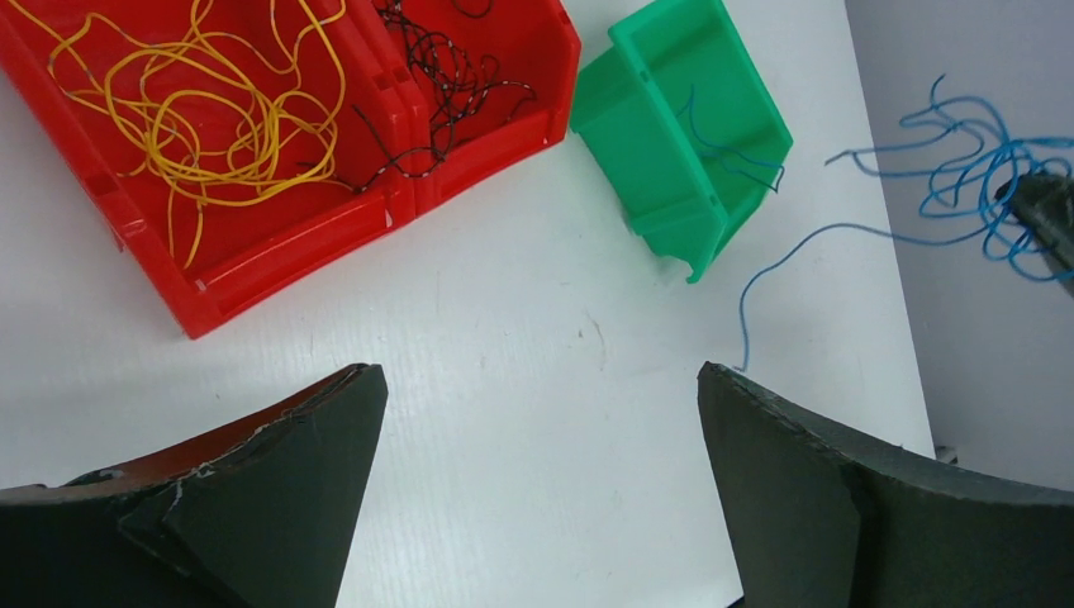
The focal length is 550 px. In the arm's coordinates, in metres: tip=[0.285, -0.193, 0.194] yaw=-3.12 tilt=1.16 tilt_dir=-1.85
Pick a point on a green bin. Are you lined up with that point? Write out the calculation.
Green bin: pixel (676, 60)
Spot straight below the gripper: (355, 397)
Error right in the picture: about 0.214 m
Error up in the picture: about 0.260 m
Picture right, in the arm's axes = (cos(yaw), sin(yaw)) = (cos(-3.12), sin(-3.12)) = (-1.000, -0.022)
Picture up, in the arm's axes = (-sin(yaw), cos(yaw)) = (0.022, -1.000)
Move = error right * picture right + error up * picture up = 0.214 * (-1.000, -0.022) + 0.260 * (0.022, -1.000) = (-0.208, -0.265) m
Target = tip + move = (0.285, -0.193) + (-0.208, -0.265) = (0.077, -0.458) m
Length of the move = sqrt((-0.208)^2 + (-0.265)^2) = 0.337 m
Lined up (within 0.02 m)? 0.337 >= 0.02, so no
